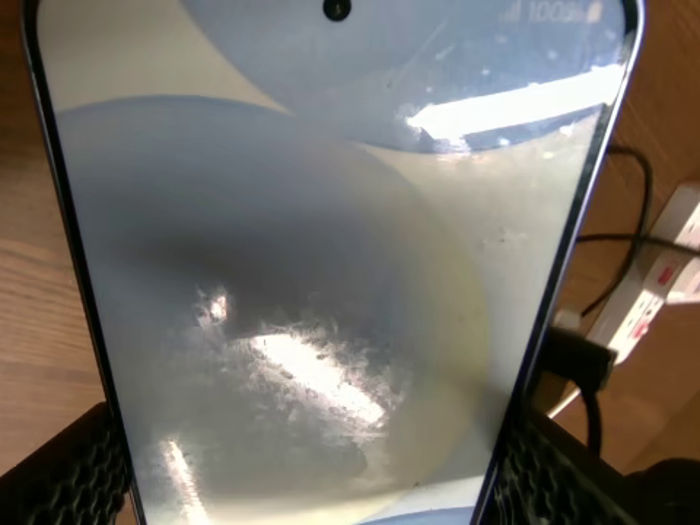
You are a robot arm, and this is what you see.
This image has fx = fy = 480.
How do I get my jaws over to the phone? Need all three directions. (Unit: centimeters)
right 0.5 centimetres, up 5.7 centimetres and back 0.8 centimetres
